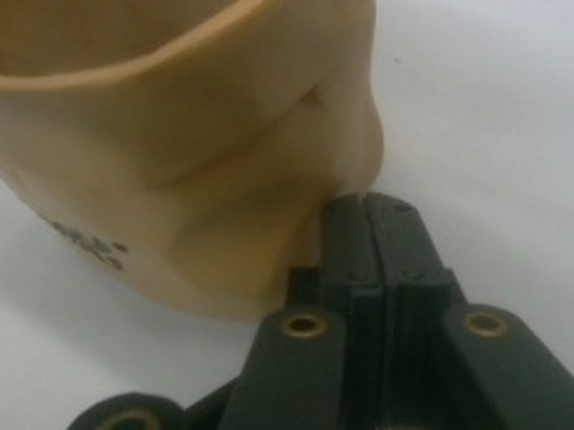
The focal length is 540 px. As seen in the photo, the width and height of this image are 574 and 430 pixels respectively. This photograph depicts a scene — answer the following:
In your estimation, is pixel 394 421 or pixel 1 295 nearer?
pixel 394 421

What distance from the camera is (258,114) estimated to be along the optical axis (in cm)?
6.9

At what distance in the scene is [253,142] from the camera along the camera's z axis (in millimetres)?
73

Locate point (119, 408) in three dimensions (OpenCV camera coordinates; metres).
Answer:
(-0.018, 0.021, 0.059)

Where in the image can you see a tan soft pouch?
(137,137)

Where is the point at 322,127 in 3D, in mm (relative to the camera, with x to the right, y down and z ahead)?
(6, -13, 81)

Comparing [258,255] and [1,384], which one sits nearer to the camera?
[258,255]

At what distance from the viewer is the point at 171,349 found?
0.122 metres

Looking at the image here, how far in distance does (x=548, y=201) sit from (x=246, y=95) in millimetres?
90

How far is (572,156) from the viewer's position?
0.422ft

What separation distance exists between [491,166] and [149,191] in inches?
3.60

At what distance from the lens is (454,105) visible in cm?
14.2

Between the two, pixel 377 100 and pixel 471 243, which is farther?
pixel 377 100

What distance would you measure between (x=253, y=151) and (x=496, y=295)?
7.0cm

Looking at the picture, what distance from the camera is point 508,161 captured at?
0.430ft

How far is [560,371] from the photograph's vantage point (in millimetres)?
60

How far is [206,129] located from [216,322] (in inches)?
2.65

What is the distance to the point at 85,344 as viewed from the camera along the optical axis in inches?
4.97
